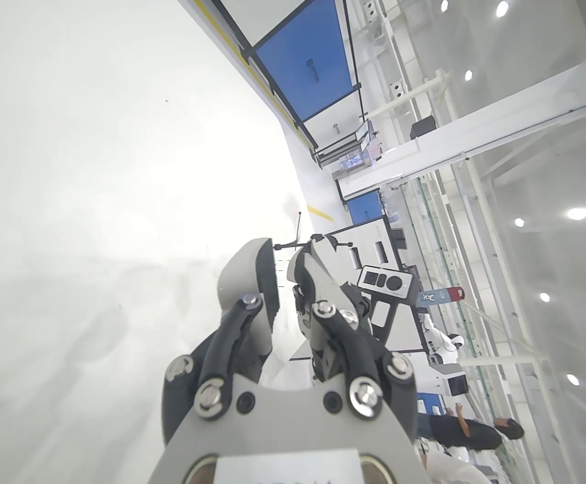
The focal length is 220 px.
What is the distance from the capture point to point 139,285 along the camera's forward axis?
0.547 feet

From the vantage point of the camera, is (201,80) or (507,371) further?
(507,371)

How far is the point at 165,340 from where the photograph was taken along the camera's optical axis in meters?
0.173

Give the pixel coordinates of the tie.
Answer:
(290,244)

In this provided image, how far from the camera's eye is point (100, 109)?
171 millimetres

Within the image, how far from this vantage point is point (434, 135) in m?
2.533

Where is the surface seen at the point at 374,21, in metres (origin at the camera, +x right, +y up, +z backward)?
(1.389, 3.564, -3.046)

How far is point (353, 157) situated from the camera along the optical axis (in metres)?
3.404

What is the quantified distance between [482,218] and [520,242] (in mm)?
581

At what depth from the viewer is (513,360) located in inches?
118.91

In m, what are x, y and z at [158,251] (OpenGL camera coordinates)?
(-0.114, 0.003, -0.189)

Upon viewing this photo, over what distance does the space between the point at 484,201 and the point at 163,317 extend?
432.4 cm

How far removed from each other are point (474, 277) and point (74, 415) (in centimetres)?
485.4

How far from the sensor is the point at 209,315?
0.727 feet

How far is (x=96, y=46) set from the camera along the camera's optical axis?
6.99 inches

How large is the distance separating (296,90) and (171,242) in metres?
2.735

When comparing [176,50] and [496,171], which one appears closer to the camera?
[176,50]

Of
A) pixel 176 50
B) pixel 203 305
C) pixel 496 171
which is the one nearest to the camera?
pixel 203 305
